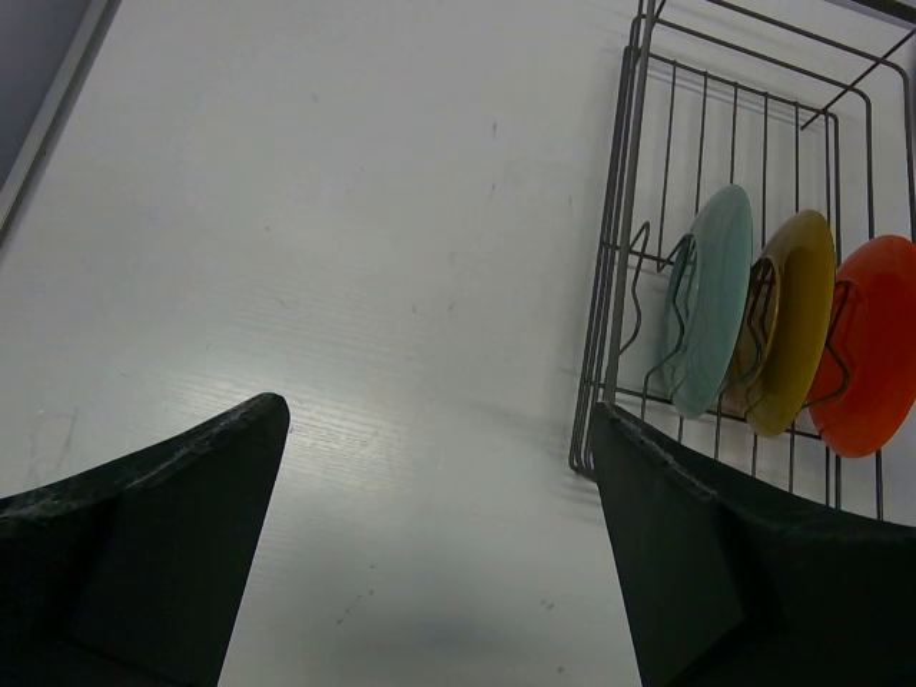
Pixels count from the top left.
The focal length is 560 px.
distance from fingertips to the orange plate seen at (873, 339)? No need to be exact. 13 in
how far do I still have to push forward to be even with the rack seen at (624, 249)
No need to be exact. 10 in
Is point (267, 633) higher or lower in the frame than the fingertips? Lower
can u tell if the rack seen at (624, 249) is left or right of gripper Right
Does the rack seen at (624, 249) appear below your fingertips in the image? No
